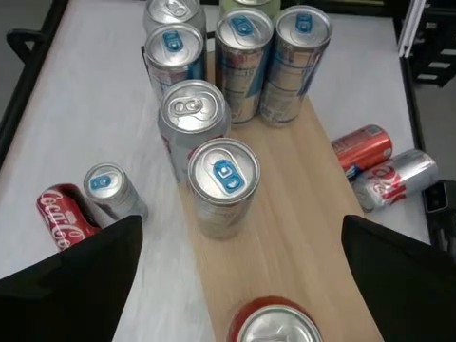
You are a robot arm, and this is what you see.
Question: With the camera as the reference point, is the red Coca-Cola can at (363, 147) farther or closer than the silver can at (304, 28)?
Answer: farther

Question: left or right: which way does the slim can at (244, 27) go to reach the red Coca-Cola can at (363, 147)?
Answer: right

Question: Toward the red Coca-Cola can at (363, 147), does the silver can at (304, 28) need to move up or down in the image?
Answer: down

